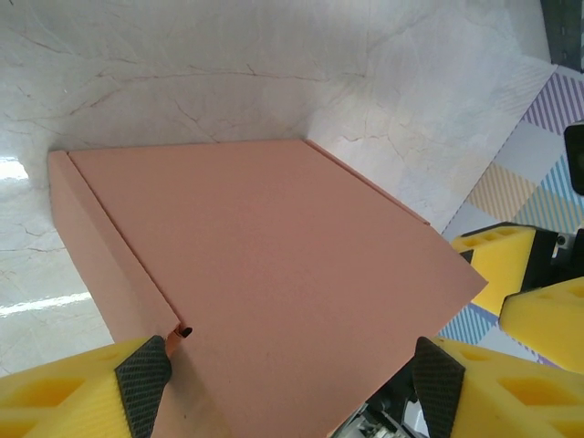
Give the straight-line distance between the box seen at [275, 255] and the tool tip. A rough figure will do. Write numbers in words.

two inches

